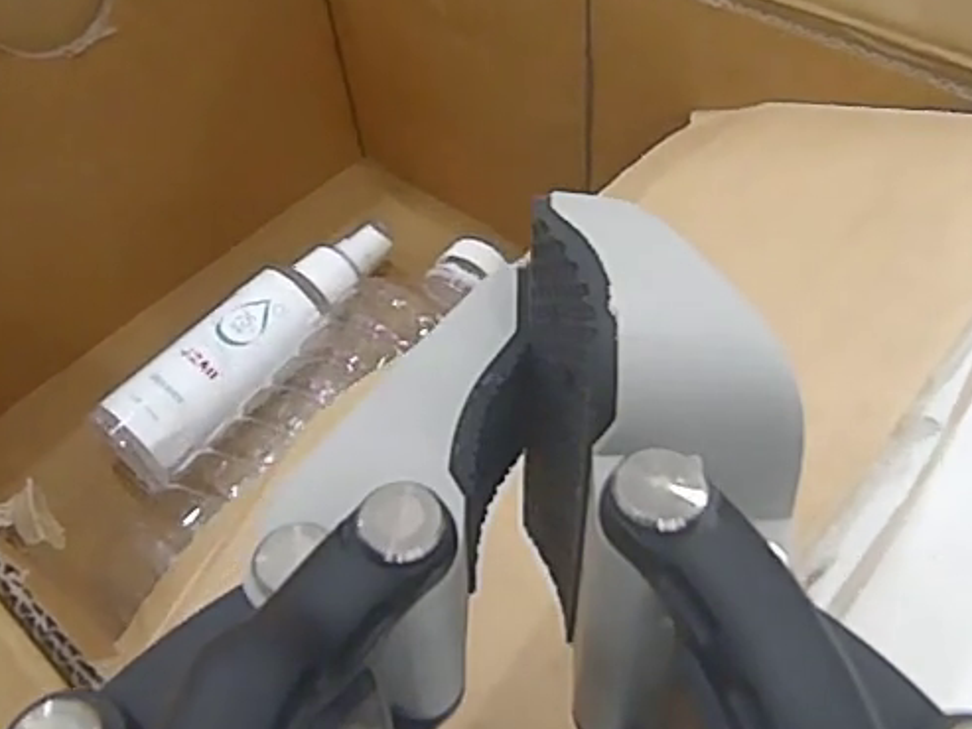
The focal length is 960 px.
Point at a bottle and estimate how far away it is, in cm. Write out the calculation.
Pixel: (239, 349)
Opposite edges: (119, 455), (378, 227)
Span in pixels = sqrt((378 - 119)**2 + (455 - 227)**2) = 345 px
True span ~ 13.4 cm
Depth = focal length * true span / span in pixels = 960 * 13.4 / 345 = 37.3 cm
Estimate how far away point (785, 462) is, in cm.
9.7
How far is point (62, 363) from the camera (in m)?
0.393
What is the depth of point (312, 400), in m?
0.374
